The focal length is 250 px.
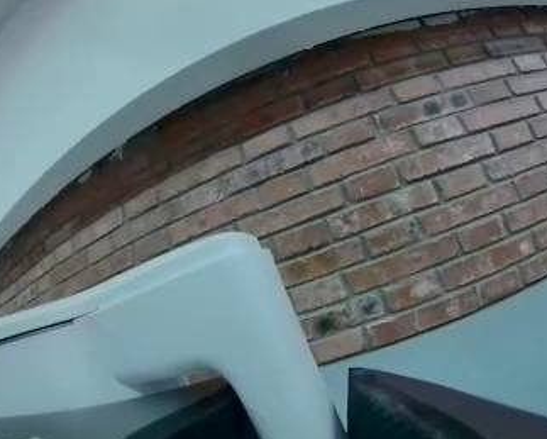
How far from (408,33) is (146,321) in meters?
0.762

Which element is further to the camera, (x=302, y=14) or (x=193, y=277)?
(x=302, y=14)

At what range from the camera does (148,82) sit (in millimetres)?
527

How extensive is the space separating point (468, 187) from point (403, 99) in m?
0.239

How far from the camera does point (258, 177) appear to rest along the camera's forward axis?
572mm

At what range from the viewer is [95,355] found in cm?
7.9

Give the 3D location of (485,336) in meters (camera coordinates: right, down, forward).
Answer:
(0.342, 0.185, 0.302)

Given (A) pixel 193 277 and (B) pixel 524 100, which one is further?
(B) pixel 524 100

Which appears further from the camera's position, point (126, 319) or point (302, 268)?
point (302, 268)

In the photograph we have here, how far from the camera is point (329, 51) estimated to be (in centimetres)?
56.4

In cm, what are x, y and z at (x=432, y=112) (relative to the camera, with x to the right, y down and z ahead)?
(34.0, -24.5, 48.0)

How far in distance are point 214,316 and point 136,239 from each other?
0.668 metres

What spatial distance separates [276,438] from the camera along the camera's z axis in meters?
0.069

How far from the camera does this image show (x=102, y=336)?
79 mm

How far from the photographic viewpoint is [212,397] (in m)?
0.069

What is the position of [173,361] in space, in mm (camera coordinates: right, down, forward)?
(-34, 46, 75)

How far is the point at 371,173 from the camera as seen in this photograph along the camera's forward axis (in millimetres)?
502

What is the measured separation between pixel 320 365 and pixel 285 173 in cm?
42.0

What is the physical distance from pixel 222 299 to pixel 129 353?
41 millimetres

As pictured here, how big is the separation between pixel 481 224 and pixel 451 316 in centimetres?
20.2

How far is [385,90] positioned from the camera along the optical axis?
1.694 feet
